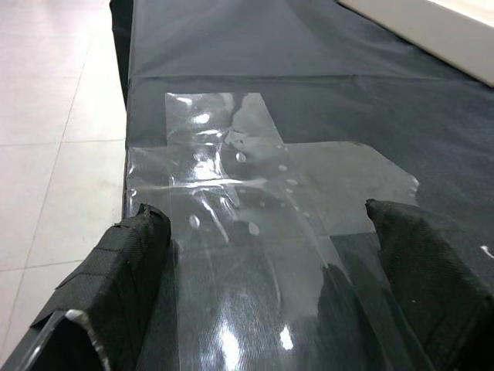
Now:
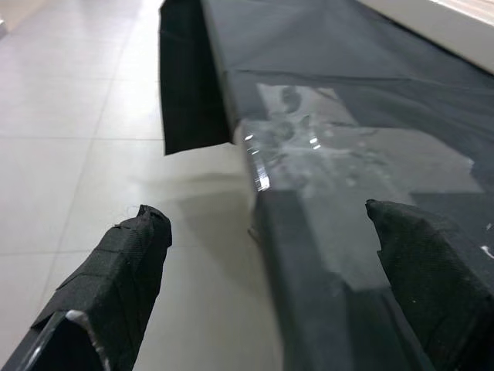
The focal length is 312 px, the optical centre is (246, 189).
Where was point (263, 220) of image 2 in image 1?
hidden
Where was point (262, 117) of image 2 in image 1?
[158, 141]
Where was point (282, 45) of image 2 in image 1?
[210, 42]
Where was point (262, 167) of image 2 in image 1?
hidden
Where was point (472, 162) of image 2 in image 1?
[417, 183]
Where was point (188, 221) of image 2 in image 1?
hidden
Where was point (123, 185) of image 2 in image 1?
[94, 190]
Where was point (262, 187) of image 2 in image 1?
hidden
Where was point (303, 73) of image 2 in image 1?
[228, 76]
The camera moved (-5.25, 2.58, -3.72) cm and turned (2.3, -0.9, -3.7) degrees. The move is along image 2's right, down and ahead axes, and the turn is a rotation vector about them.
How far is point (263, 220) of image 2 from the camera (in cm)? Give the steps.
Match in image 1: hidden, so can't triangulate
Depth by eye ≈ 14.6 cm
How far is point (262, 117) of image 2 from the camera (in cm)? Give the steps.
Match in image 1: (158, 141)
Lens distortion: small
With the camera's turn undone = (158, 141) rotated by (-2.3, 0.9, 3.7) degrees = (167, 149)
Parallax in x = 167 - 262 = -95 px
Pixels from centre = 167 - 246 = -79 px
Depth = (focal length × move right - pixels from centre × move ahead) / parallax = (312 × (-5.25) - (-79) × (-3.72)) / (-95) = (-1638 - 293.88) / (-95) = -1931.88 / (-95) = 20.3 cm
